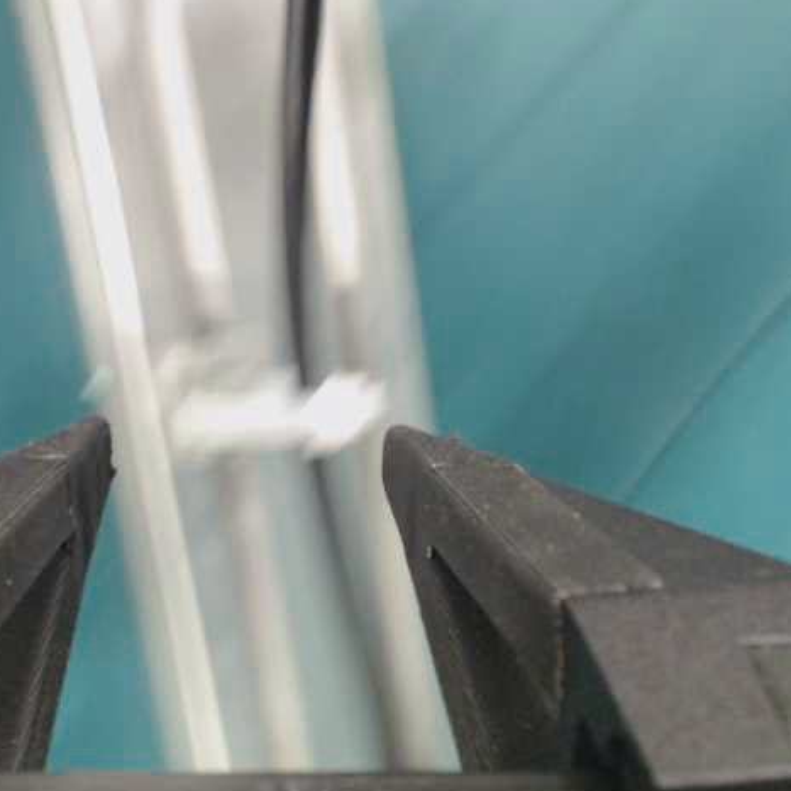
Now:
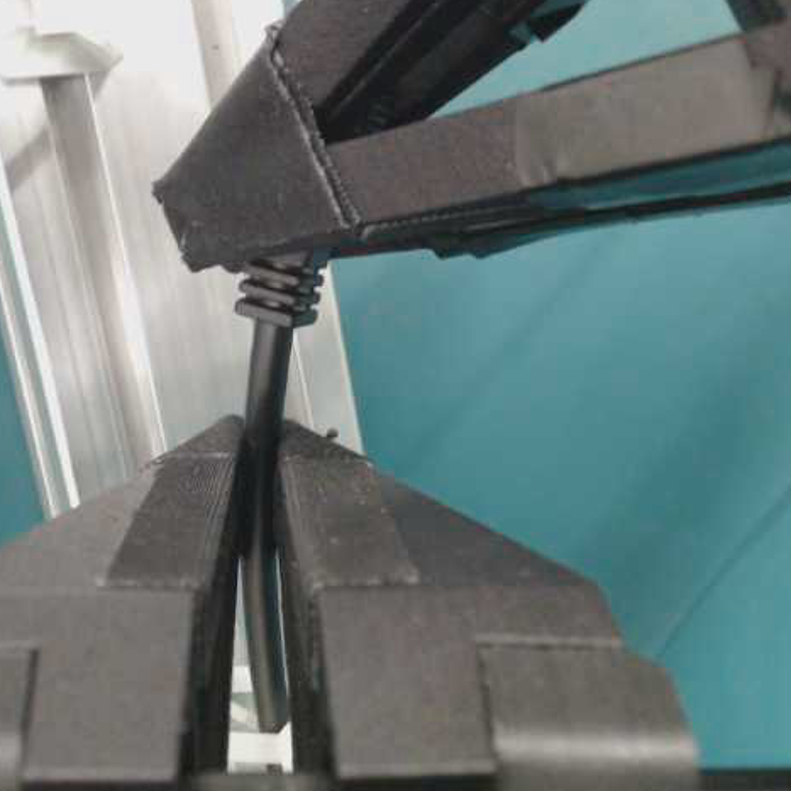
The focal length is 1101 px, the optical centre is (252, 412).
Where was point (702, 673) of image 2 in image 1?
[697, 477]
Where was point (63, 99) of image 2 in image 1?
out of view
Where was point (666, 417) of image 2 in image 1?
[672, 213]
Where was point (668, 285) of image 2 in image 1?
[678, 77]
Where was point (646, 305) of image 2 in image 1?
[656, 96]
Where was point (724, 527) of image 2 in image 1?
[724, 331]
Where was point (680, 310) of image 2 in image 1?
[689, 104]
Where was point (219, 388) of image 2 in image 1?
[234, 114]
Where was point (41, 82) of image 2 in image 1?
out of view
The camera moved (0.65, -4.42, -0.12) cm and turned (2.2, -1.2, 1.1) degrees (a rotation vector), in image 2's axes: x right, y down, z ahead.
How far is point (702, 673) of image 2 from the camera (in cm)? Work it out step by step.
Match in image 1: (697, 477)
Lens distortion: small
Without the rotation = (697, 477) rotated by (-2.2, 1.2, -1.1) degrees = (727, 511)
Shift in y = 511 - 673 = -162 px
Pixels from centre = 511 - 412 = 99 px
Depth = (focal length * move down - pixels from centre * move ahead) / shift = (1101 * (-4.42) - 99 * (-0.12)) / (-162) = (-4866.42 - (-11.88)) / (-162) = -4854.54 / (-162) = 30.0 cm
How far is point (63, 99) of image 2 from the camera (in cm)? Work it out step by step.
Match in image 1: out of view, so can't triangulate
Depth by eye: about 19.3 cm
